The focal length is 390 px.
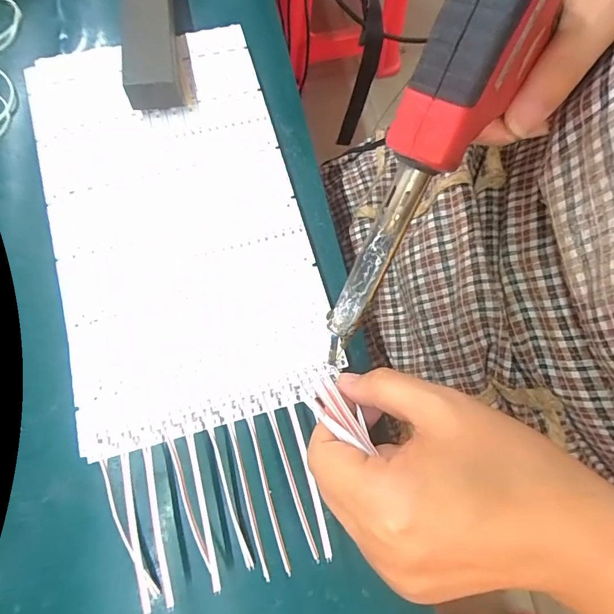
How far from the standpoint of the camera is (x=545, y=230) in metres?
0.22

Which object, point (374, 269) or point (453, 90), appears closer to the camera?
point (453, 90)

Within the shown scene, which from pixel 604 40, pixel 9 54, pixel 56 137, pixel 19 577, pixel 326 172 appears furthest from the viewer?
pixel 326 172

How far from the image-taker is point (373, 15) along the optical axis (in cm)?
47.5

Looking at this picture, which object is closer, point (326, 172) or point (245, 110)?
point (245, 110)

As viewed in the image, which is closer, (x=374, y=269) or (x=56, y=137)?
(x=374, y=269)

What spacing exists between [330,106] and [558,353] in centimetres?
113.3

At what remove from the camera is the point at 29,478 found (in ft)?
0.68

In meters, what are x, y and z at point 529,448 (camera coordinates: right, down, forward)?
(0.088, 0.056, 0.153)

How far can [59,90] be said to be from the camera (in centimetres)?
25.9

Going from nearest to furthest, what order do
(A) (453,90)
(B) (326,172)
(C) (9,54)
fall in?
(A) (453,90)
(C) (9,54)
(B) (326,172)

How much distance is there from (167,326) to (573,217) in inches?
8.46

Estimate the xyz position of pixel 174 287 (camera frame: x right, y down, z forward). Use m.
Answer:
(-0.078, -0.011, 0.229)

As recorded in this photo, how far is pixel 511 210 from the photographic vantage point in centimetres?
24.1

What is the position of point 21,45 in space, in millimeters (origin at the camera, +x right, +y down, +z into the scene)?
(-208, -190, 283)

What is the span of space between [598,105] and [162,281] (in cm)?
23.3

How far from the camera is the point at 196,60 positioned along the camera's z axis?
0.27 metres

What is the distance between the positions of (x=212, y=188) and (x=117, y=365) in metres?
0.12

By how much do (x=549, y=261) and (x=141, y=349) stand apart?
234mm

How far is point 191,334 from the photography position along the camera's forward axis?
8.74 inches

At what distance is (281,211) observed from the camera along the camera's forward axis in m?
0.24

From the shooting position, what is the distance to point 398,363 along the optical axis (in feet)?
0.96

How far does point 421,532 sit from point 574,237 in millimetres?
147
